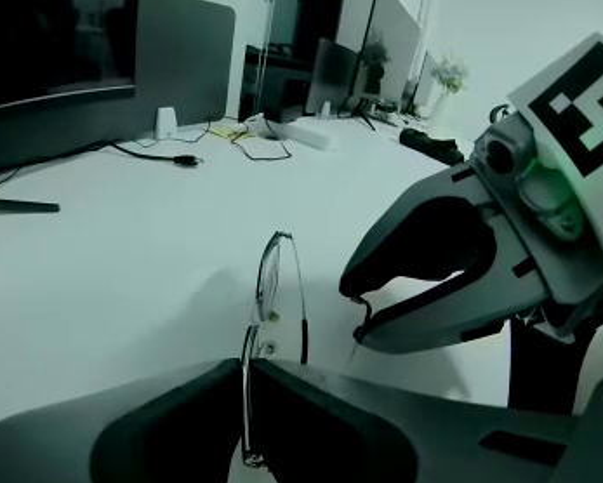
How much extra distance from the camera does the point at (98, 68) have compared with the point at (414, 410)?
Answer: 15.5 cm
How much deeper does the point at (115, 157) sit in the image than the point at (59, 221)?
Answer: 13.5 cm
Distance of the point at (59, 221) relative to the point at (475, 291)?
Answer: 35.2 cm
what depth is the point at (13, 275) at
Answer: 14.1 cm
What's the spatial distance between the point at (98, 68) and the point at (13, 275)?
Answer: 25.7 cm
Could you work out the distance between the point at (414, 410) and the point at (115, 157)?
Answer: 46.2 cm
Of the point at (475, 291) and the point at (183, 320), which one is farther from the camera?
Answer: the point at (183, 320)
